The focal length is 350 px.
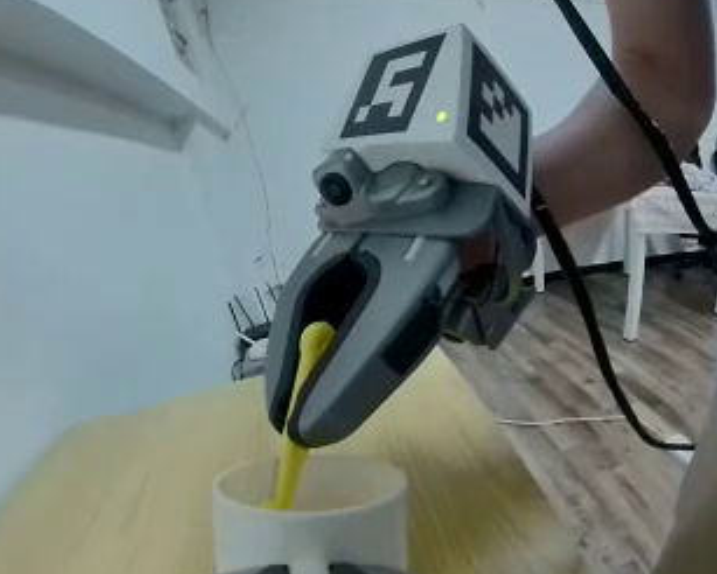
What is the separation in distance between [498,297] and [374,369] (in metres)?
0.089

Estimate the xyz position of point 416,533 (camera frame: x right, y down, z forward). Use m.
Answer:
(0.043, 0.153, 0.191)

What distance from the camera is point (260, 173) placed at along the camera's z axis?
2.224 meters

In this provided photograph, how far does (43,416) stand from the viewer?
40.4cm

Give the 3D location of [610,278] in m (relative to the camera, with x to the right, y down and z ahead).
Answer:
(1.913, -0.147, 2.548)

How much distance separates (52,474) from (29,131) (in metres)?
0.684

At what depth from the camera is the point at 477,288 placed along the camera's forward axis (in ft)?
0.616

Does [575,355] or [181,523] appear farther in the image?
[575,355]

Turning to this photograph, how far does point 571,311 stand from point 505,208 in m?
2.360

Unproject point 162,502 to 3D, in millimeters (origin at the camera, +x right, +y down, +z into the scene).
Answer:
(-177, 192, 248)

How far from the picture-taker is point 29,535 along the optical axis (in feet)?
0.679

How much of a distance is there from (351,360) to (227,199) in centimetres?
210.1

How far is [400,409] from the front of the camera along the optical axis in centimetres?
33.2

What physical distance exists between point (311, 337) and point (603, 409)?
5.018 ft

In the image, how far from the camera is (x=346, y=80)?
85.58 inches

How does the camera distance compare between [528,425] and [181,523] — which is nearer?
[181,523]

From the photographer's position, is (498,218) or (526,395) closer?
(498,218)

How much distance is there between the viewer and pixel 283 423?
14.3 centimetres

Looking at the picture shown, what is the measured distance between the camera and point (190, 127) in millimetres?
1589

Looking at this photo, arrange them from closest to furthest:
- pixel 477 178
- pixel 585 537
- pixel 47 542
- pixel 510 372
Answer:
pixel 477 178
pixel 47 542
pixel 585 537
pixel 510 372

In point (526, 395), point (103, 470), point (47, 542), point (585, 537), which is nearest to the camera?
point (47, 542)

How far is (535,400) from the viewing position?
4.551 ft

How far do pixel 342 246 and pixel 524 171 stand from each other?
9.2cm
